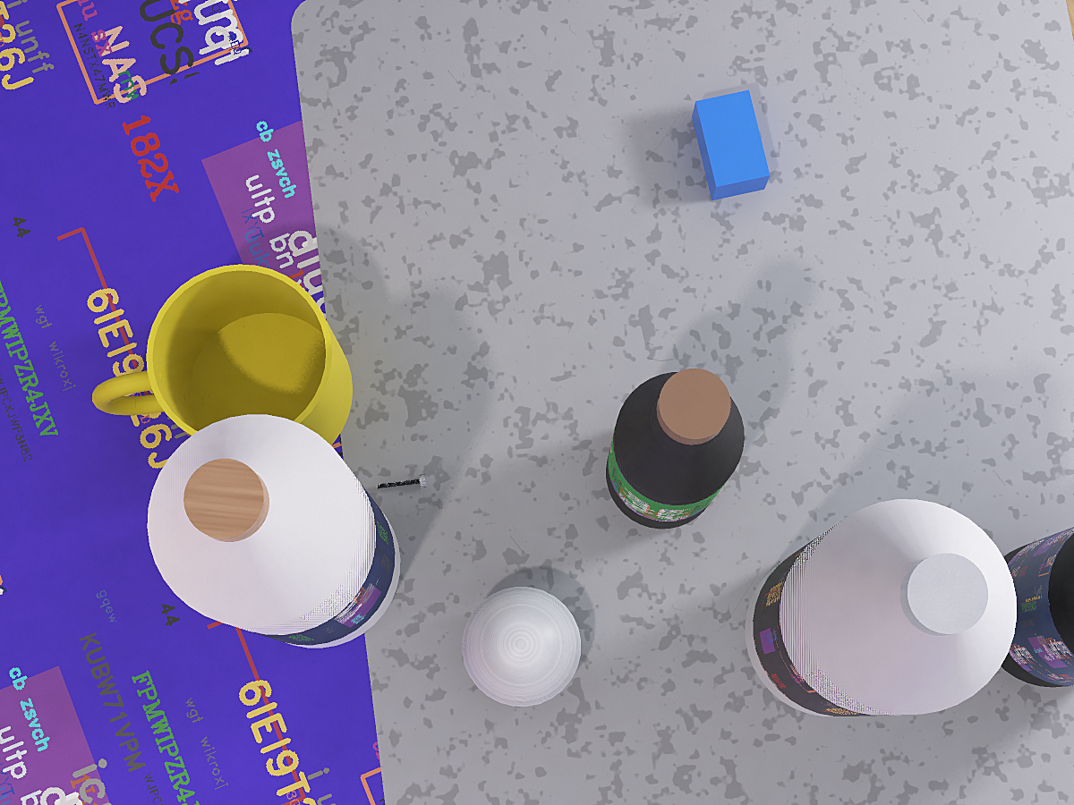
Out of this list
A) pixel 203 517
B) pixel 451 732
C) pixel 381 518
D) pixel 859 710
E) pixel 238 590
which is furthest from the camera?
pixel 451 732

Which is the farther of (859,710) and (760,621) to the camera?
(760,621)

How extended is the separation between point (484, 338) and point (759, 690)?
0.24 meters

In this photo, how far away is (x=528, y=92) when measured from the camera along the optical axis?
3.580 feet

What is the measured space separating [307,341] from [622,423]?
0.23 metres

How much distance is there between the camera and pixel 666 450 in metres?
0.88

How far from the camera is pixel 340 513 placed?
2.650 ft

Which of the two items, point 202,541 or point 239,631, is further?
point 239,631

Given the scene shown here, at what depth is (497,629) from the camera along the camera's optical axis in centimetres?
98.7

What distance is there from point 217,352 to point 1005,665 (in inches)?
17.55

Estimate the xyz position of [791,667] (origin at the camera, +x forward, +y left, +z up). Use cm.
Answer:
(89.8, -11.5, -12.0)

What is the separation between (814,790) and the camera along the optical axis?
103.1cm

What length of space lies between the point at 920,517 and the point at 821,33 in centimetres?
38.6

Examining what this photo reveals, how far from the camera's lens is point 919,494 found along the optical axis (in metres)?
1.05

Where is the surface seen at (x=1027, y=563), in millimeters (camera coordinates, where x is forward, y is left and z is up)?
(955, -235, -78)

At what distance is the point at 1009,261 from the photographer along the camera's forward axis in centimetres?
107.5

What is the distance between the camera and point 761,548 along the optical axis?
1051 mm
